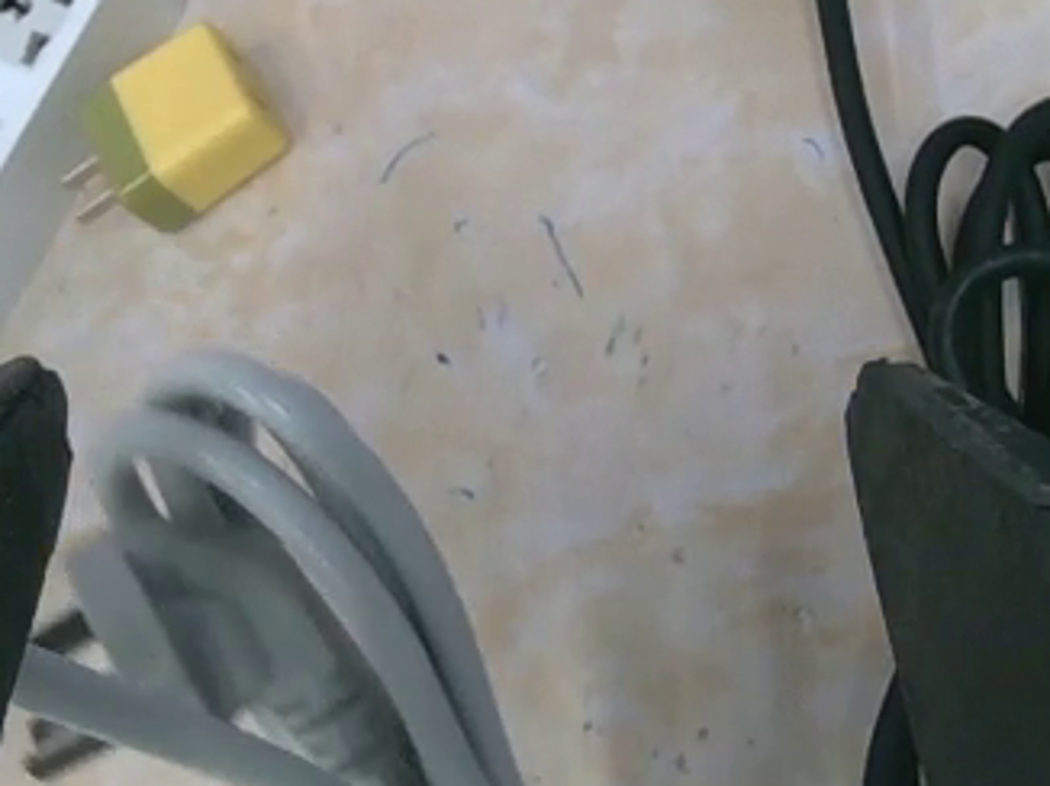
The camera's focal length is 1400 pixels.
A gripper closing on the yellow adapter at 181,124 needs an opening of about 2 in.
